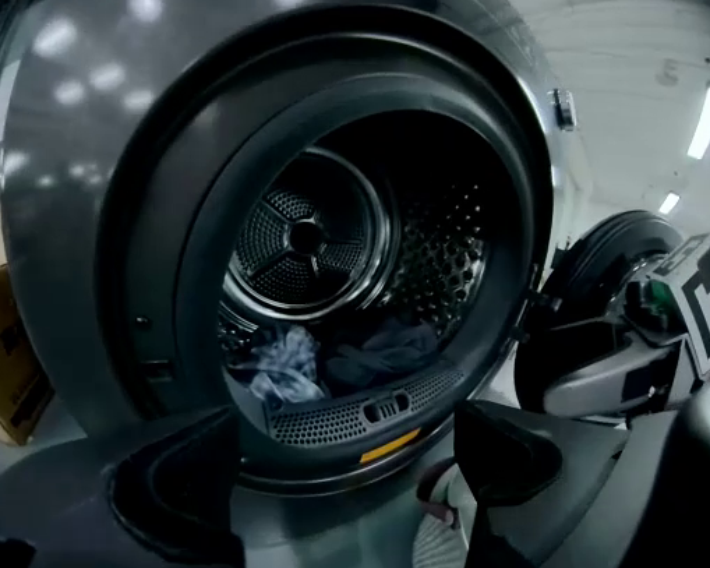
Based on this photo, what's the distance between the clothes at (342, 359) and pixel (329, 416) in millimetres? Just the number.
114

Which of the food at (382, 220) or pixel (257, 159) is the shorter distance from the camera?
Not visible

